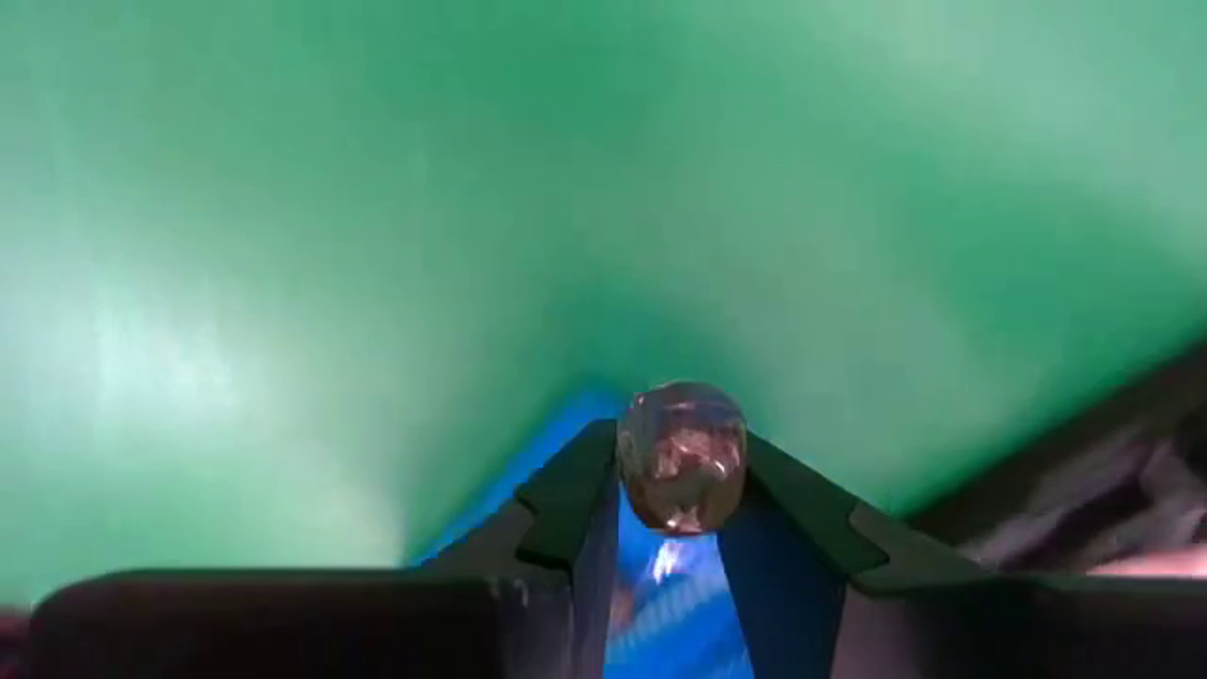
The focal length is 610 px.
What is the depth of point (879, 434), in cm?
20.3
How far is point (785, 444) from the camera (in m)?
0.20
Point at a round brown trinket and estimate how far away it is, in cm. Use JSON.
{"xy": [681, 455], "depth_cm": 7.7}
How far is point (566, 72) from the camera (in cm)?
13.5
